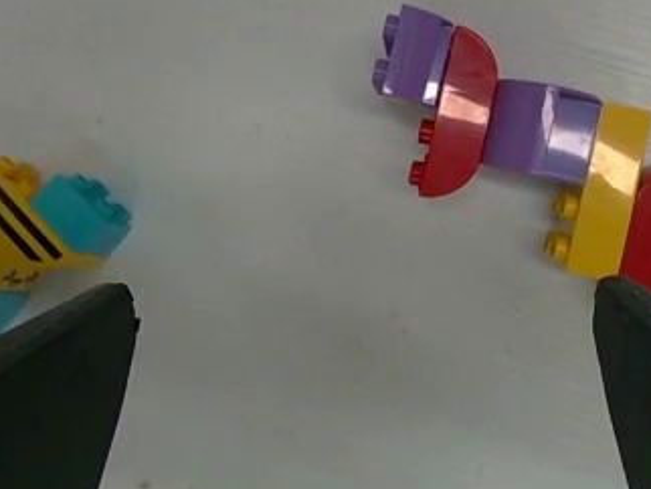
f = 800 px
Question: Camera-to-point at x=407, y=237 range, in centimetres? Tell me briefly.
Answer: The depth is 34.6 centimetres.

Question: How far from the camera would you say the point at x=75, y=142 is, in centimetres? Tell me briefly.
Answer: 39.2 centimetres or so.

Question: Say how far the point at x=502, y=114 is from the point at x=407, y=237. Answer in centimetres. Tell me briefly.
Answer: ~8.6 centimetres

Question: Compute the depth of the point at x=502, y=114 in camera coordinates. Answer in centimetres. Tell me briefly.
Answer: 27.6 centimetres from the camera.

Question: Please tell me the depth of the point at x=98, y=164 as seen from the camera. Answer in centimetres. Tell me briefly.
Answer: I'd estimate 38.9 centimetres.

